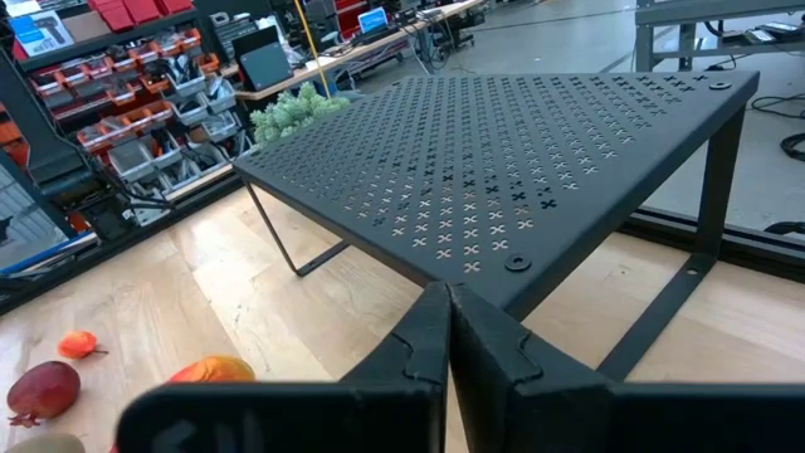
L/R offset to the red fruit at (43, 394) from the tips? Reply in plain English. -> 324 mm left.
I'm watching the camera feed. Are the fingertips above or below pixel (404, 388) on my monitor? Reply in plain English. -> In the photo, the fingertips are above pixel (404, 388).
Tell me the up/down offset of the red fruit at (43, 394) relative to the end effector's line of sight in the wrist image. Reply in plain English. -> Estimate: 200 mm down.
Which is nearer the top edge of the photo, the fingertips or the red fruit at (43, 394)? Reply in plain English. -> The fingertips are closer to the top edge than the red fruit at (43, 394).
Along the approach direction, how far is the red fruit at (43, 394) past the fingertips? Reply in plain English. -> That'd be 178 mm.
